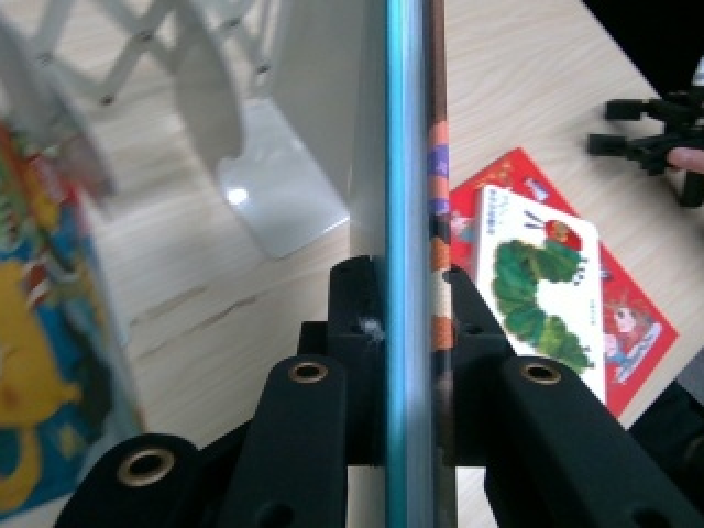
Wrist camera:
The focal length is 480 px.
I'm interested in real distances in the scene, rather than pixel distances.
Q: Measure how far pixel <353, 60> and pixel <293, 262> are from each other.
A: roughly 15.7 centimetres
Q: Measure how far pixel <212, 280> and pixel <60, 333> are from each other.
A: roughly 11.6 centimetres
Q: Measure how far pixel <280, 56> and pixel <304, 192> are from each other.
A: roughly 11.1 centimetres
